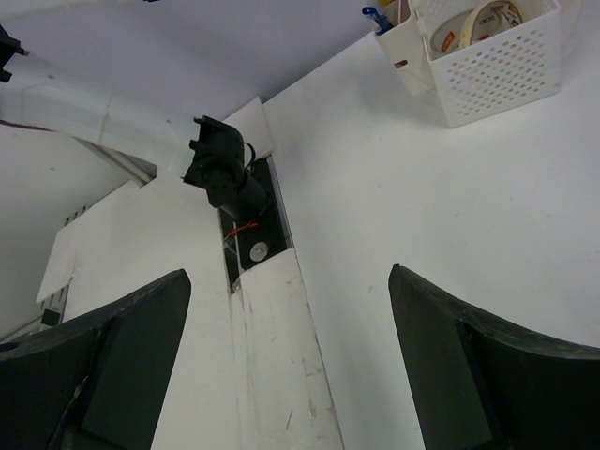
Range to the spot at 132,17?
Answer: around 23.5 in
Can you tell if the spot at 82,94 is more than 30 in away from the camera?
Answer: nope
Distance from camera: which is greater, the spot at 94,272 or the basket near 505,58?
Answer: the spot at 94,272
Calculate the distance from the taped strip near 281,376 to the basket near 505,58.
Answer: around 15.9 in
Please tell me the depth of the taped strip near 281,376 as seen from the camera.
Answer: around 15.7 in
Depth reading at the spot at 513,288?
Answer: around 12.8 in
